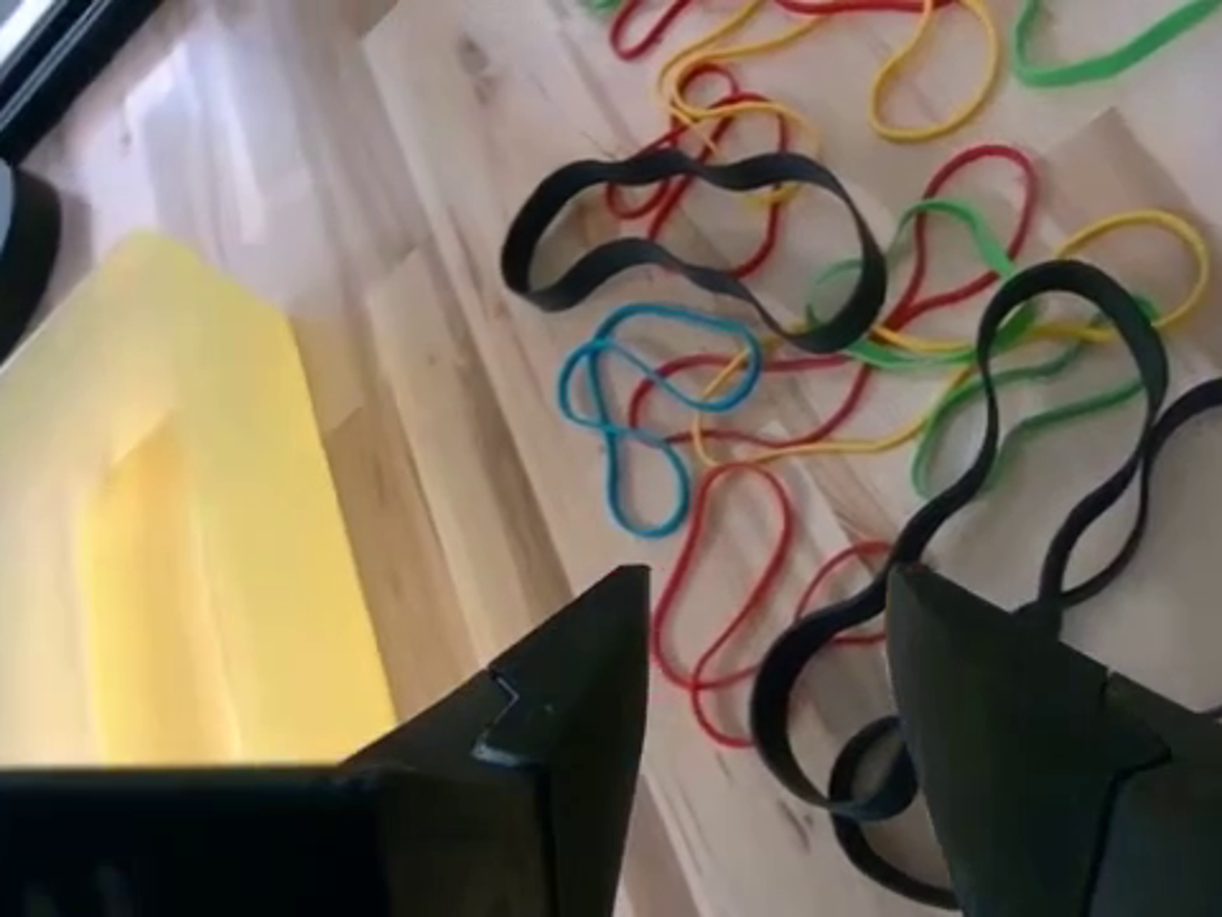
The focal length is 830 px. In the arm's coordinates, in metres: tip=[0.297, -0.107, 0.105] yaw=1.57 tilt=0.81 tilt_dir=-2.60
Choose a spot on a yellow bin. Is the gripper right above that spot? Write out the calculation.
Yellow bin: pixel (138, 632)
Spot straight below the gripper: (960, 666)
Gap right in the picture ≈ -0.348 m
Gap up in the picture ≈ 0.027 m
Picture right, in the arm's axes = (cos(yaw), sin(yaw)) = (cos(1.57), sin(1.57)) = (0.001, 1.000)
Picture up, in the arm's axes = (-sin(yaw), cos(yaw)) = (-1.000, 0.001)
Move = gap right · picture right + gap up · picture up = -0.348 · (0.001, 1.000) + 0.027 · (-1.000, 0.001) = (-0.027, -0.348) m
New position = tip + move = (0.297, -0.107) + (-0.027, -0.348) = (0.270, -0.455) m
Length of the move = √((-0.027)² + (-0.348)²) = 0.349 m
Lined up (within 0.02 m)? 0.349 ≥ 0.02, so no
